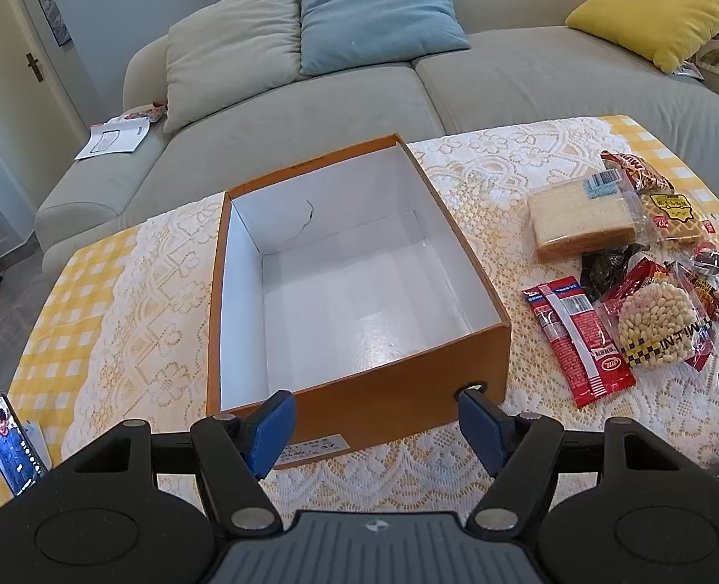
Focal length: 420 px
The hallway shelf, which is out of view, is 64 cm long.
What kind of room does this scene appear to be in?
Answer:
A living room
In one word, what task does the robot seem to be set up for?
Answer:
Packing
Find the distance between the orange box at pixel (407, 384) and the camera.
Answer:
0.265 metres
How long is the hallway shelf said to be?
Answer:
The hallway shelf is said to be 64 cm long.
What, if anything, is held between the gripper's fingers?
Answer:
Nothing
Does the red packet at pixel (579, 340) fall at a range of less than 0.46 metres from the camera?
Answer:
Yep
